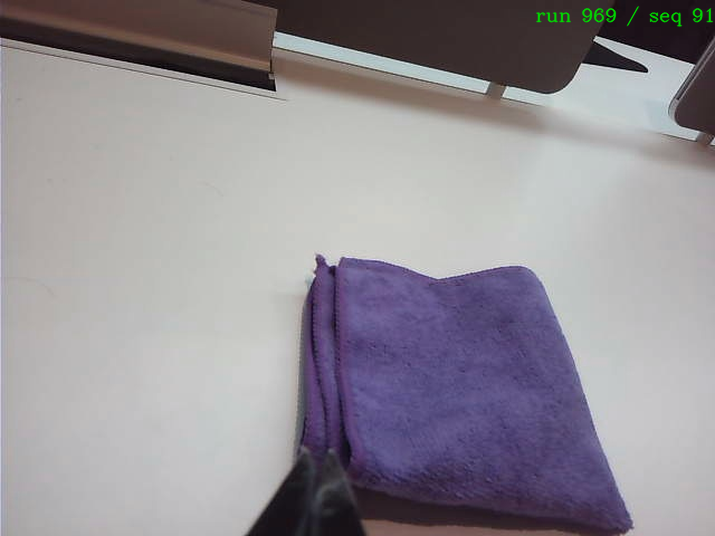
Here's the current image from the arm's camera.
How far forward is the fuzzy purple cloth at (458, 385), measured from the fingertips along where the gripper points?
12.4cm from the fingertips.

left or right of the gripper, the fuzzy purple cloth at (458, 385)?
Looks like right.

